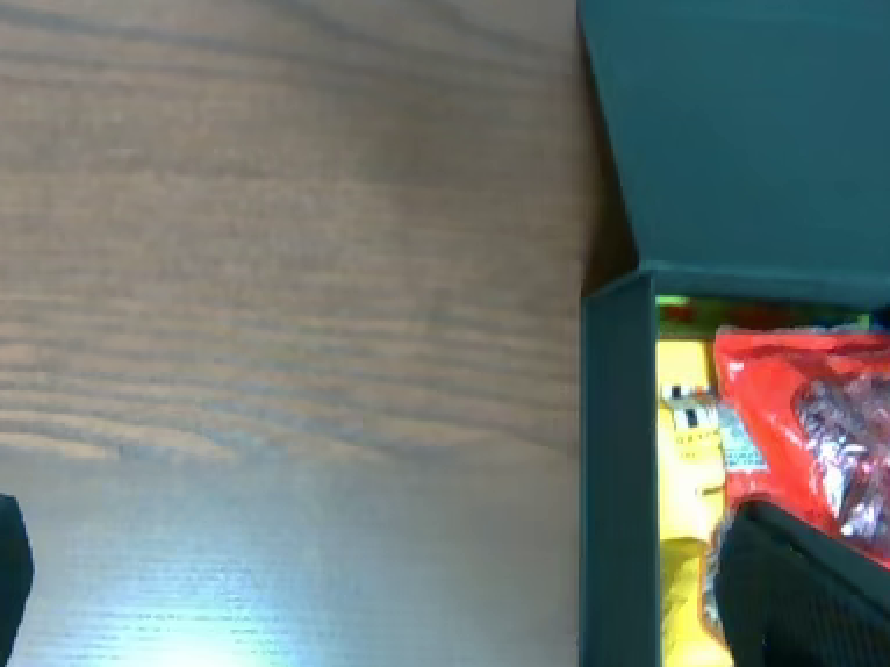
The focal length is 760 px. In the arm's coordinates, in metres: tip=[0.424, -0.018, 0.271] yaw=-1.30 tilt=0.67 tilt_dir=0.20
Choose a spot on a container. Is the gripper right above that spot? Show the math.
Container: at (781, 84)
Where the gripper would land: (335, 462)
Error right in the image ~ 0.226 m
Error up in the image ~ 0.189 m
Image right, in the arm's axes = (cos(yaw), sin(yaw)) = (cos(-1.30), sin(-1.30)) = (0.267, -0.964)
Image up, in the arm's axes = (-sin(yaw), cos(yaw)) = (0.964, 0.267)
Move = error right * image right + error up * image up = 0.226 * (0.267, -0.964) + 0.189 * (0.964, 0.267) = (0.243, -0.167) m
Goal = tip + move = (0.424, -0.018) + (0.243, -0.167) = (0.667, -0.185) m
Distance to move = sqrt(0.243**2 + (-0.167)**2) = 0.295 m
Lined up (within 0.02 m)? 0.295 >= 0.02, so no
